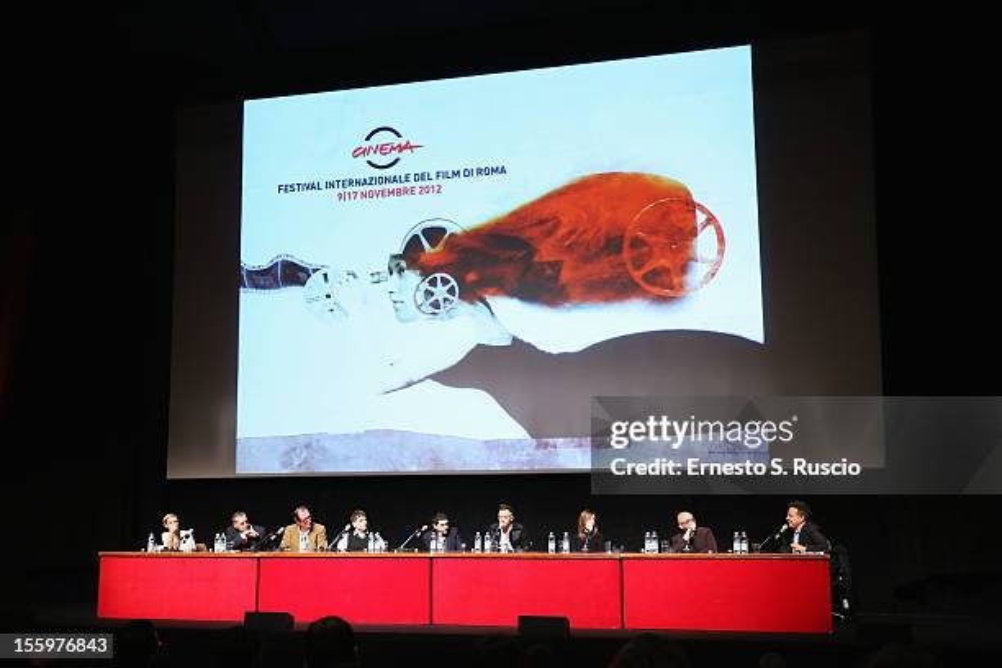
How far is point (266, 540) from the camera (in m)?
7.574
